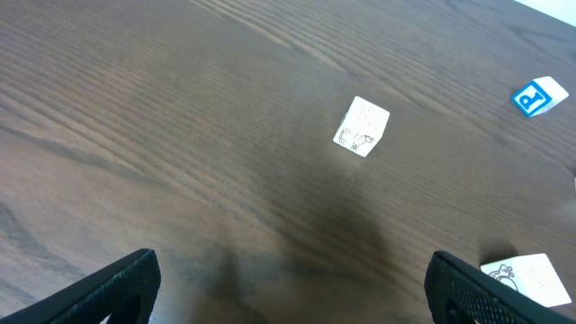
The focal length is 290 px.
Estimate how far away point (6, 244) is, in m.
0.157
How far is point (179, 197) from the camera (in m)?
0.191
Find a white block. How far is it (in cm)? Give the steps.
Pixel: (363, 125)
Edges: (351, 149), (373, 104)
Size in pixels = sqrt((373 - 351)^2 + (149 - 104)^2) = 50 px
Real size: about 3.9 cm
Distance = focal length * real size / size in pixels = 290 * 3.9 / 50 = 22.6 cm
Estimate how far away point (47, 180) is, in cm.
17.8
